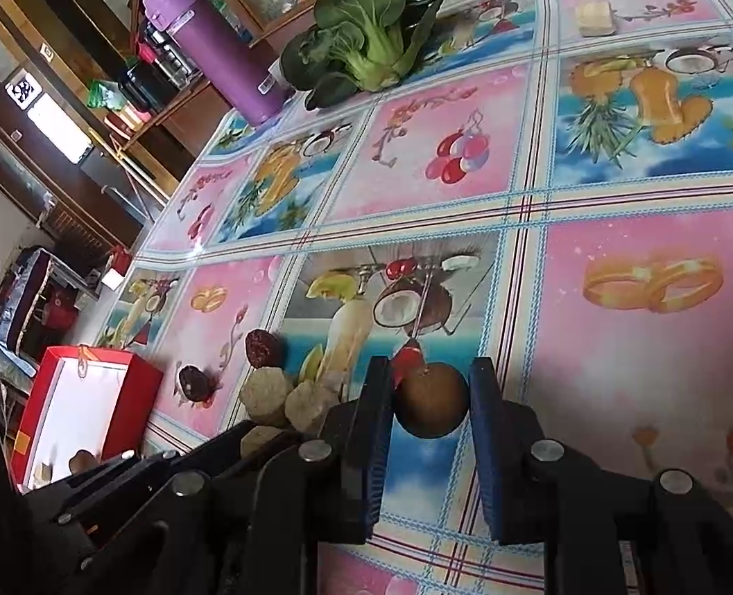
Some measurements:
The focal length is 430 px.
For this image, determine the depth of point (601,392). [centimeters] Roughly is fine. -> Close to 12 centimeters.
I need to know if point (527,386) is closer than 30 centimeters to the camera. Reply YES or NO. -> YES
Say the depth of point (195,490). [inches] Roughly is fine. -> Roughly 3 inches from the viewpoint.
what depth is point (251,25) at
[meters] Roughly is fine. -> I'd estimate 1.22 meters.
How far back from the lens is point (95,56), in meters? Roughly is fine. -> Looks like 1.57 meters.
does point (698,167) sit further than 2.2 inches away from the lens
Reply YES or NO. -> YES
